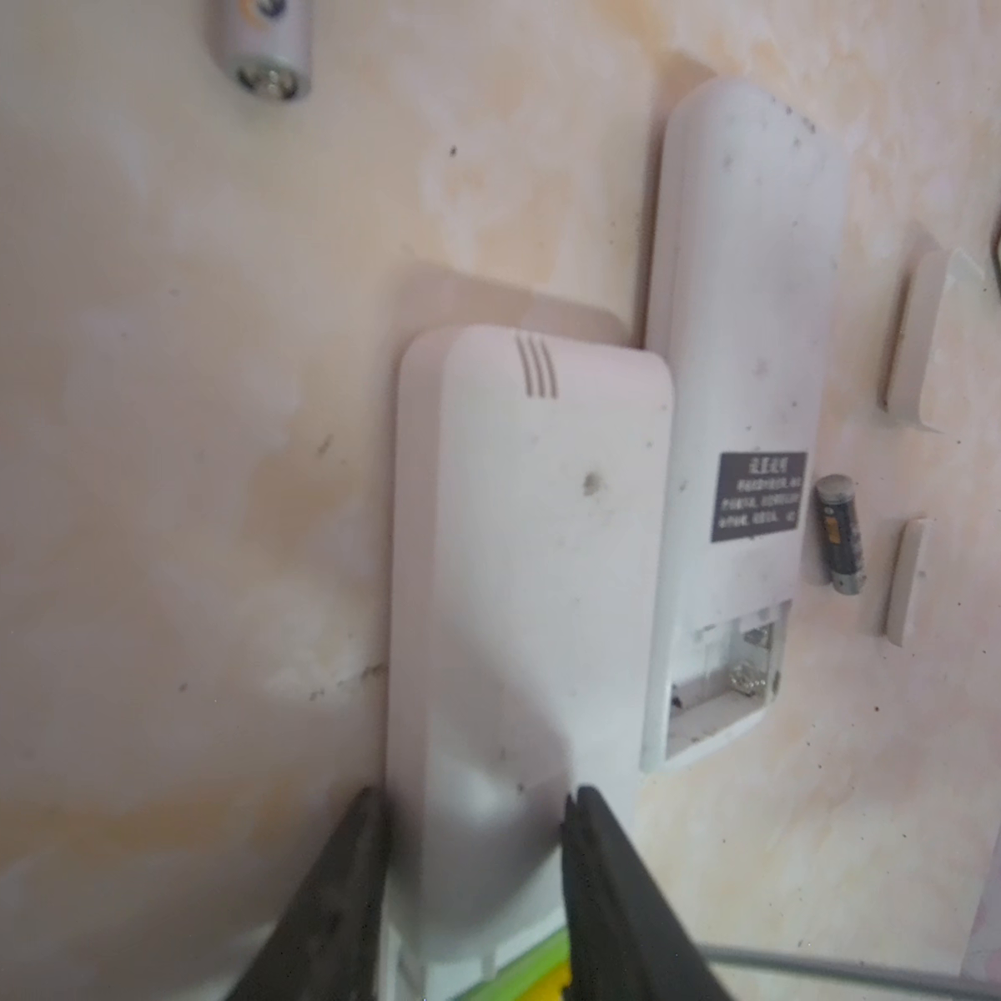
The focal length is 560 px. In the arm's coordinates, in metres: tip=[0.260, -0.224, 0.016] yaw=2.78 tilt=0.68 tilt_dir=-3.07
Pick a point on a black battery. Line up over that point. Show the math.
Black battery: at (837, 491)
Where the gripper would land: (468, 824)
Gap right in the picture ≈ 0.143 m
Gap up in the picture ≈ 0.037 m
Picture right, in the arm's axes = (cos(yaw), sin(yaw)) = (cos(2.78), sin(2.78)) = (-0.935, 0.354)
Picture up, in the arm's axes = (-sin(yaw), cos(yaw)) = (-0.354, -0.935)
Move = gap right * picture right + gap up * picture up = 0.143 * (-0.935, 0.354) + 0.037 * (-0.354, -0.935) = (-0.147, 0.016) m
Target = tip + move = (0.260, -0.224) + (-0.147, 0.016) = (0.113, -0.208) m
Distance to move = sqrt((-0.147)^2 + 0.016^2) = 0.148 m
Lined up before the move (within 0.02 m)? 0.148 >= 0.02, so no
